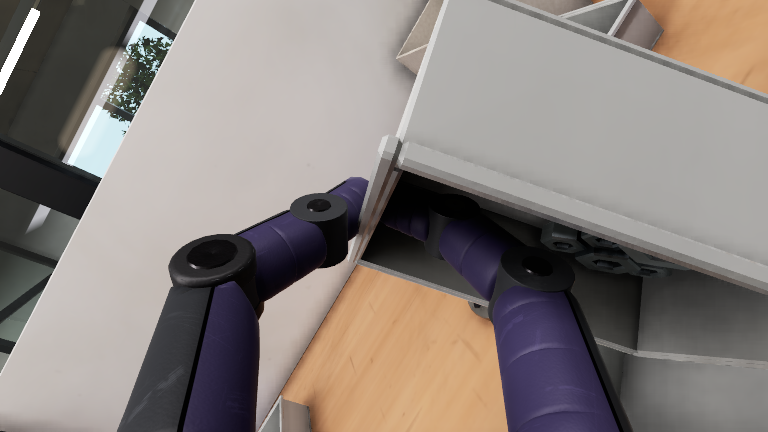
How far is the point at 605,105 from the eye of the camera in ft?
0.269

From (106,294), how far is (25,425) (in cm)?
25.4

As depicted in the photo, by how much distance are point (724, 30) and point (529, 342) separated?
363mm

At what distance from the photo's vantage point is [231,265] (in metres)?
0.086

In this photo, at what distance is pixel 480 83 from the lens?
0.259ft

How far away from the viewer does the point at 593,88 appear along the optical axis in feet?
0.271

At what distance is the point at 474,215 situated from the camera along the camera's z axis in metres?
0.113

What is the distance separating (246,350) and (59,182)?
70.0 cm

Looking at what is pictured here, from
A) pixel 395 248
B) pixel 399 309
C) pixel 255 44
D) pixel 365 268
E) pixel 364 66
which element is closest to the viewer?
pixel 395 248

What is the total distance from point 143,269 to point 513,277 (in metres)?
0.645

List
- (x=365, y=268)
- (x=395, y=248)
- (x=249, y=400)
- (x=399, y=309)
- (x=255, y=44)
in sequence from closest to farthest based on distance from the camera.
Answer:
(x=249, y=400), (x=395, y=248), (x=399, y=309), (x=255, y=44), (x=365, y=268)

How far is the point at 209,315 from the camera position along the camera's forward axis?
72mm

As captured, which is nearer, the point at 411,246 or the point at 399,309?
the point at 411,246

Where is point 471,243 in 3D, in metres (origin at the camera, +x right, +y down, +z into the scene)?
(0.024, 0.008, 0.104)

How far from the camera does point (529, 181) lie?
74 millimetres

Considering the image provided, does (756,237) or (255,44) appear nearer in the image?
(756,237)

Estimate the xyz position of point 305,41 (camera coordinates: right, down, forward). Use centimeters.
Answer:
(-11.9, -26.4, 56.6)

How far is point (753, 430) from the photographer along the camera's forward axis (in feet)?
0.586

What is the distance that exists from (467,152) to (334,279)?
0.630 m

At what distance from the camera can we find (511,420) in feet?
0.216

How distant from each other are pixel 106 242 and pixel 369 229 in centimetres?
60.1

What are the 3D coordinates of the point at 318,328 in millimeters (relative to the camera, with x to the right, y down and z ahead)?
(-122, 210, 698)

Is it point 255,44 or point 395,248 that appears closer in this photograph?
point 395,248
